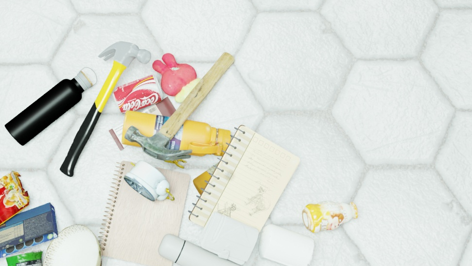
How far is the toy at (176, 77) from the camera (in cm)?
102.4
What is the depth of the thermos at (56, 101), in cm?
101.0
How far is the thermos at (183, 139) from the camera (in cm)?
97.2
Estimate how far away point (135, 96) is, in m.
0.976
